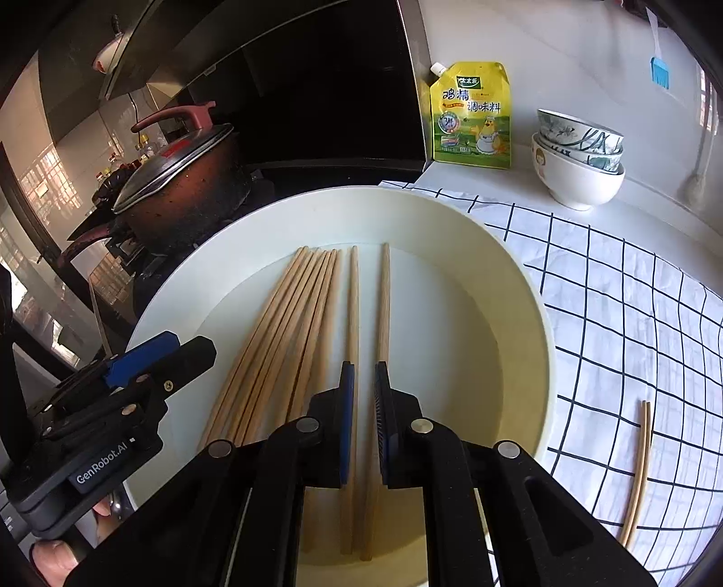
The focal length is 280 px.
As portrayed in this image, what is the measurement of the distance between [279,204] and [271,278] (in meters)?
0.071

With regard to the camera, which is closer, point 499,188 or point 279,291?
point 279,291

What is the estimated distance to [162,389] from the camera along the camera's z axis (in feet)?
0.324

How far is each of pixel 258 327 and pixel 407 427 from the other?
173 mm

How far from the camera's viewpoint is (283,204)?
233 millimetres

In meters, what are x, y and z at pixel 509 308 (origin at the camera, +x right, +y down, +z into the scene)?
(0.086, 0.000, 0.147)

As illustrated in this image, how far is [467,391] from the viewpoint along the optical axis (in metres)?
0.156

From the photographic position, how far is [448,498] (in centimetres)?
5.0

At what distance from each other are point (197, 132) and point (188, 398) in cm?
30.6

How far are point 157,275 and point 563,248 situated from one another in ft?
1.583

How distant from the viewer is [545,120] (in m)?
0.209

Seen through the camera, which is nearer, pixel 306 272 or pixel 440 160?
pixel 306 272

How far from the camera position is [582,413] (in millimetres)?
142

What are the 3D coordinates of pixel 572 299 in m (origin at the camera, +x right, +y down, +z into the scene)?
(0.188, -0.008, 0.198)

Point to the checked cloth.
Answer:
[633, 316]

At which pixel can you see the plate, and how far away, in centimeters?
(520, 289), 13.2 centimeters

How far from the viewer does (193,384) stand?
198 mm

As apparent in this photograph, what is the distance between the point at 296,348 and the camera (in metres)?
0.196

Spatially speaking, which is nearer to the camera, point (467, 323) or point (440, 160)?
point (467, 323)
